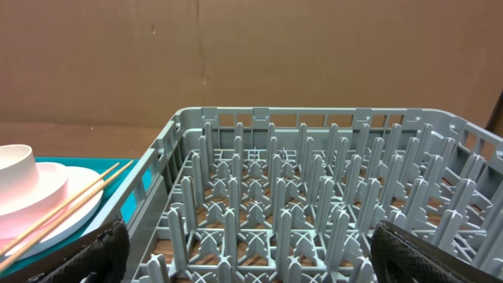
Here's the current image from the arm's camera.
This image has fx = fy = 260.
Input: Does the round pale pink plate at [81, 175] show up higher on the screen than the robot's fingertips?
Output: Yes.
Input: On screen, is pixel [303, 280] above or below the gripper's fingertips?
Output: In the photo, pixel [303, 280] is below the gripper's fingertips.
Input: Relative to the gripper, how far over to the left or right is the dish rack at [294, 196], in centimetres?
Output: For the dish rack at [294, 196]: 6.5 cm to the right.
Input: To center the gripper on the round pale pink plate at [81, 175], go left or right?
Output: Left, no doubt.
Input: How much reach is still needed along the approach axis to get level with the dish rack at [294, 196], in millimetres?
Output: 237 mm from the fingertips.
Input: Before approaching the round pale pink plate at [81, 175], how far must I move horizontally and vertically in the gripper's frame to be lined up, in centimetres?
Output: Aligning the claw with the round pale pink plate at [81, 175] in the gripper's own frame takes 26.5 cm to the left and 14.4 cm down.
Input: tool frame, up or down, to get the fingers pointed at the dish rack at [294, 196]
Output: For pointing at the dish rack at [294, 196], the required vertical shift in the gripper's frame is down.
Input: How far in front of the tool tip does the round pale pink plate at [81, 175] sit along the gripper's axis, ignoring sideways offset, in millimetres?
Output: Around 264 mm forward.
